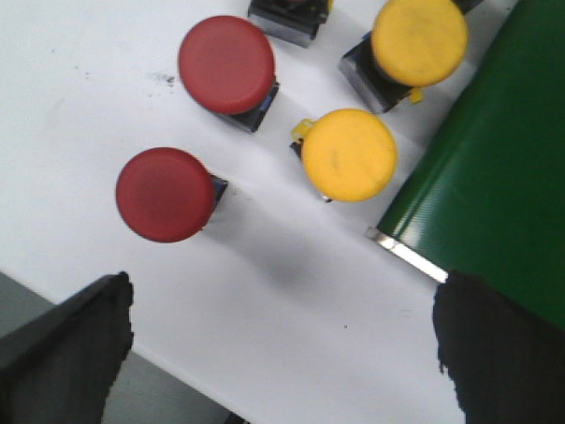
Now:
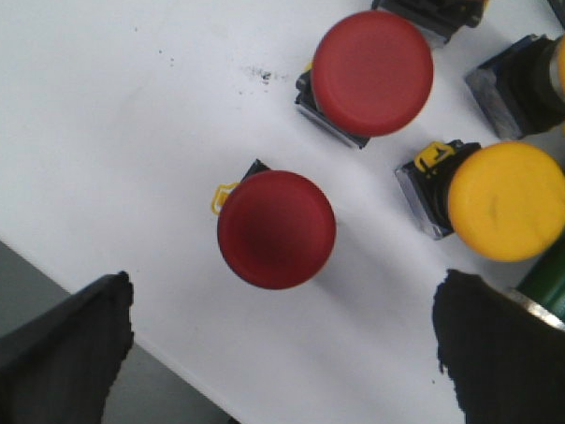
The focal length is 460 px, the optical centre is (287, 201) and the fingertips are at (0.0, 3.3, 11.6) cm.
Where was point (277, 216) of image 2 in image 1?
[162, 182]
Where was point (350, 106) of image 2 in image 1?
[210, 90]
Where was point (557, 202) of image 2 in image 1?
[383, 151]
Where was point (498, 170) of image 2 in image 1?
[335, 130]
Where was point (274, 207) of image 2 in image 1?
[158, 175]
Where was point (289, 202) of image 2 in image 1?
[170, 169]
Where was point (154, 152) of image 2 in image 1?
[81, 153]
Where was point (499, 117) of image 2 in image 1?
[367, 97]
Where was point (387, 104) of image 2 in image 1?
[240, 86]
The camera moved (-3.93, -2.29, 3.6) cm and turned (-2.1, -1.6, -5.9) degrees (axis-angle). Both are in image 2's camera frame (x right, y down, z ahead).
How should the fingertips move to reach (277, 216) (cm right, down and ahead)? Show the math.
Match in image 1: (162, 182)
Lens distortion: small
Corrected for the turn = (162, 182) rotated by (2.1, 1.6, 5.9) degrees = (179, 153)
Shift in x = 179 - 277 = -98 px
Pixels from centre = 179 - 287 = -108 px
Depth = (focal length × move right - pixels from centre × move ahead) / shift = (460 × (-3.93) - (-108) × 3.6) / (-98) = (-1807.8 - (-388.8)) / (-98) = -1419 / (-98) = 14.5 cm
Right of the camera = (x - centre x) × depth / focal length = (277 - 287) × 14.5 / 460 = -0.3 cm
Down from the camera = (y - centre y) × depth / focal length = (216 - 201) × 14.5 / 460 = 0.5 cm
Offset = (right, down, depth) - fingertips = (-0.3, 0.5, 14.5) - (0.0, 3.3, 11.6) = (-0.3, -2.8, 2.9) cm
Between the fingers? no
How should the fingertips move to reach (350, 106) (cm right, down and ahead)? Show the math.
Match in image 1: (210, 90)
Lens distortion: small
Corrected for the turn = (210, 90) rotated by (2.1, 1.6, 5.9) degrees = (235, 66)
Shift in x = 235 - 350 = -115 px
Pixels from centre = 235 - 287 = -52 px
Depth = (focal length × move right - pixels from centre × move ahead) / shift = (460 × (-3.93) - (-52) × 3.6) / (-115) = (-1807.8 - (-187.2)) / (-115) = -1620.6 / (-115) = 14.1 cm
Right of the camera = (x - centre x) × depth / focal length = (350 - 287) × 14.1 / 460 = 1.9 cm
Down from the camera = (y - centre y) × depth / focal length = (106 - 201) × 14.1 / 460 = -2.9 cm
Offset = (right, down, depth) - fingertips = (1.9, -2.9, 14.1) - (0.0, 3.3, 11.6) = (1.9, -6.2, 2.5) cm
Between the fingers? no
